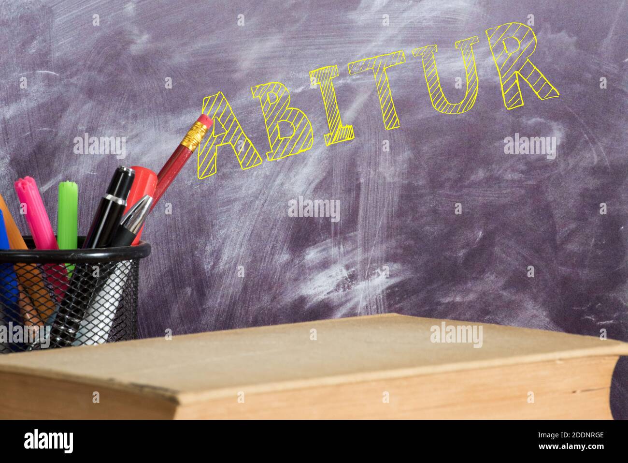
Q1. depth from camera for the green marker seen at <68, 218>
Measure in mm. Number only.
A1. 675

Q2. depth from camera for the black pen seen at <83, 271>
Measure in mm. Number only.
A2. 627

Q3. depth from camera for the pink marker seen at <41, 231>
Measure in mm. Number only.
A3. 677

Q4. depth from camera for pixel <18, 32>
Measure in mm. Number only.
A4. 948

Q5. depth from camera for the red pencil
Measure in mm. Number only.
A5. 714

